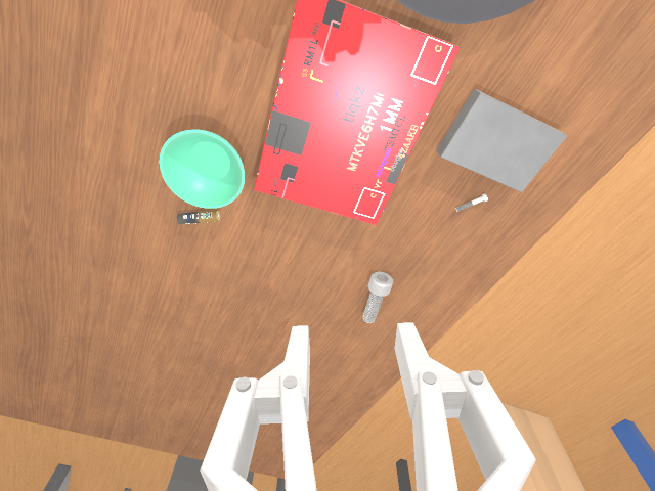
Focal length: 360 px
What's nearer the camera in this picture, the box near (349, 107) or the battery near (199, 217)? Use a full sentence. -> Between the box near (349, 107) and the battery near (199, 217), the one closer to the camera is the box.
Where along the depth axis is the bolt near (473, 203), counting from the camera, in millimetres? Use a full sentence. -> The bolt near (473, 203) has a depth from the camera of 436 mm.
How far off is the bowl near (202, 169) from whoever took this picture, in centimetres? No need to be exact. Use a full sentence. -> From where the picture was taken, the bowl near (202, 169) is about 42 cm away.
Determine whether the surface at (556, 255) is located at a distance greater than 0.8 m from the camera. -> Yep
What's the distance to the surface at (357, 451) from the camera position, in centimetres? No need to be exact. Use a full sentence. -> The estimated depth of the surface at (357, 451) from the camera is 218 cm.
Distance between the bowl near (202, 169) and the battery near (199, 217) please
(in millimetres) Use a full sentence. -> The 3D distance between the bowl near (202, 169) and the battery near (199, 217) comes to 61 mm.
